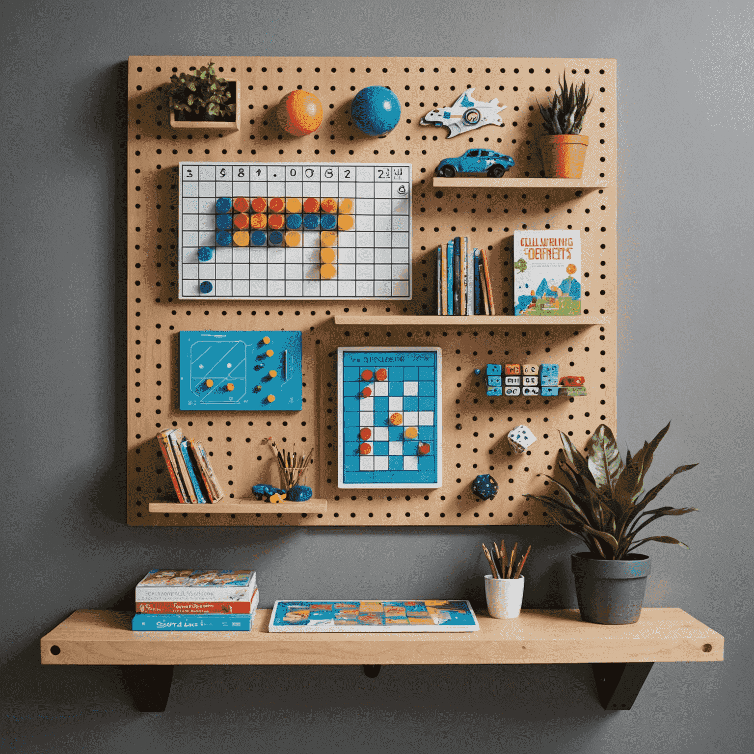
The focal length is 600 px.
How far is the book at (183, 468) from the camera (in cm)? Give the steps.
Endpoints: (173, 429), (195, 503)
Actual size ~ 20.4 cm
Size in the image = sqrt((195 - 173)**2 + (503 - 429)**2) = 77 px
Distance = focal length * actual size / size in the image = 600 * 20.4 / 77 = 159.0 cm
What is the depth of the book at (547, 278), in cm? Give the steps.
Endpoints: (546, 229), (546, 315)
Actual size ~ 24.6 cm
Size in the image = 315 - 229 = 86 px
Distance = focal length * actual size / size in the image = 600 * 24.6 / 86 = 171.6 cm
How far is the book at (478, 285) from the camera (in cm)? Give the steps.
Endpoints: (477, 248), (478, 314)
Actual size ~ 18.2 cm
Size in the image = sqrt((478 - 477)**2 + (314 - 248)**2) = 66 px
Distance = focal length * actual size / size in the image = 600 * 18.2 / 66 = 165.5 cm
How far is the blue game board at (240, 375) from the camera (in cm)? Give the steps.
Endpoints: (179, 370), (301, 370)
Actual size ~ 35.1 cm
Size in the image = 301 - 179 = 122 px
Distance = focal length * actual size / size in the image = 600 * 35.1 / 122 = 172.6 cm
